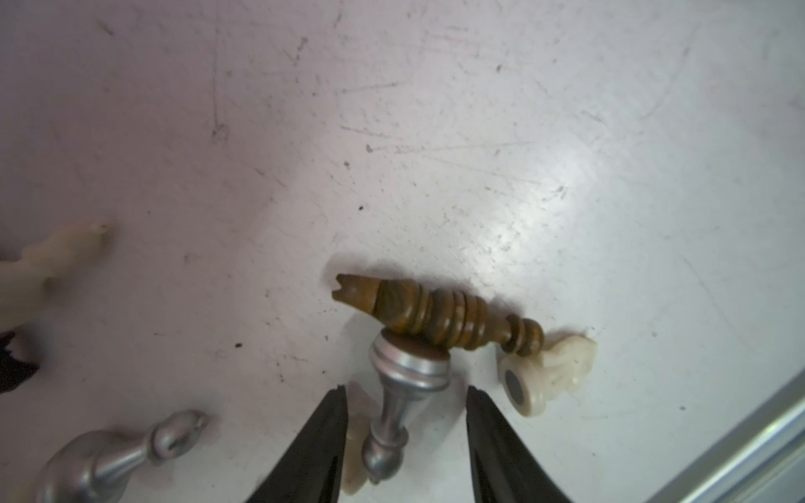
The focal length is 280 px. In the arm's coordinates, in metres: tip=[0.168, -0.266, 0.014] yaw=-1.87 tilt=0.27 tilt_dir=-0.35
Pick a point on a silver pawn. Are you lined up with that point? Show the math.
Silver pawn: pixel (85, 474)
Going straight down, the gripper lands at: (404, 405)
Gap right in the picture ≈ -0.099 m
Gap up in the picture ≈ -0.014 m
Picture right, in the arm's axes = (cos(yaw), sin(yaw)) = (cos(-1.87), sin(-1.87)) = (-0.295, -0.956)
Picture up, in the arm's axes = (-sin(yaw), cos(yaw)) = (0.956, -0.295)
Move = gap right × picture right + gap up × picture up = -0.099 × (-0.295, -0.956) + (-0.014) × (0.956, -0.295) = (0.016, 0.099) m
Target = tip + move = (0.168, -0.266) + (0.016, 0.099) = (0.184, -0.167) m
Distance to move = √(0.016² + 0.099²) = 0.100 m
Lined up (within 0.02 m)? 0.100 ≥ 0.02, so no
